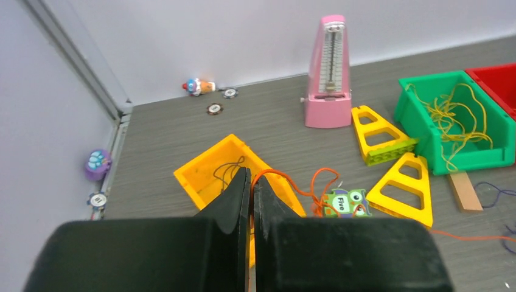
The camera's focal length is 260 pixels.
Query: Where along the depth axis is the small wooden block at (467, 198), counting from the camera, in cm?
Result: Roughly 39.7 centimetres from the viewpoint.
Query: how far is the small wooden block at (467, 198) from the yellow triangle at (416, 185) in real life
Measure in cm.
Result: Approximately 7.1 centimetres.
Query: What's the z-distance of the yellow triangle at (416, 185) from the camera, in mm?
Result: 417 millimetres.
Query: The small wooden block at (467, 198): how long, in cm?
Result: Around 6.5 centimetres long.
